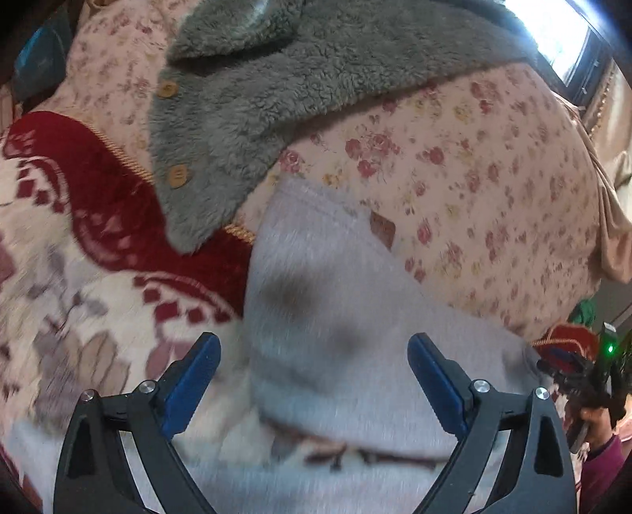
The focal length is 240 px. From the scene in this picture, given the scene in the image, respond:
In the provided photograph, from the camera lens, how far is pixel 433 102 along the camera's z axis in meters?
0.245

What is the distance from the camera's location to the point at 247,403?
0.185 metres

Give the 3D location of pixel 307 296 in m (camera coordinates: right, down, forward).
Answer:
(-0.006, 0.026, 0.209)

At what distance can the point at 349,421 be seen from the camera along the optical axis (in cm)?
19.2

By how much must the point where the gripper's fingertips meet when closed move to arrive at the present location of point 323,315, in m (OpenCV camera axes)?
(0.008, 0.009, 0.081)

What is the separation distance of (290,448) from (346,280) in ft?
0.524

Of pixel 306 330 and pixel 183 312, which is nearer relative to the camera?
pixel 306 330

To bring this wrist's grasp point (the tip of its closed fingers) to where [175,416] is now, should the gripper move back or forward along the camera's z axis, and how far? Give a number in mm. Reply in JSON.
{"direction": "back", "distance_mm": 70}

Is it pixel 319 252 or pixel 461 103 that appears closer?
pixel 319 252

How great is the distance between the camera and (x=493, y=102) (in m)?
0.229

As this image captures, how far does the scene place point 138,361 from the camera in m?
0.171

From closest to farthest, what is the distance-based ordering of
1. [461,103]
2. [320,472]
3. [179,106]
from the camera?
[320,472] → [179,106] → [461,103]

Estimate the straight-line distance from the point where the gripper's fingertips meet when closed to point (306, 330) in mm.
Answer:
80

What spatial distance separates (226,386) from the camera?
19.1 cm

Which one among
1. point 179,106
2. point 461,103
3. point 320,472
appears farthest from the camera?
point 461,103

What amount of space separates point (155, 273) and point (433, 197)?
0.370 m

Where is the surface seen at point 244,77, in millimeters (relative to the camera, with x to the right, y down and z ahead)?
(-76, -204, 196)

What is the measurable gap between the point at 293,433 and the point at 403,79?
390 millimetres

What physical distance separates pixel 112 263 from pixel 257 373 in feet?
0.720

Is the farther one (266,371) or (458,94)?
(458,94)

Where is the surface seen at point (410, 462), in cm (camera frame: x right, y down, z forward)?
(10.4, 21.3, 18.5)

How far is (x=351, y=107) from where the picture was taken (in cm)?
25.6

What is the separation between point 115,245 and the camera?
0.742ft

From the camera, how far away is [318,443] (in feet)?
0.587

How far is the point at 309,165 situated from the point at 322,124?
58mm

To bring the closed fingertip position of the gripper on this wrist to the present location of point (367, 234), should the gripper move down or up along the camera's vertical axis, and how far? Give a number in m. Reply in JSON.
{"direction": "up", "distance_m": 0.065}

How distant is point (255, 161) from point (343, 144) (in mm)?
112
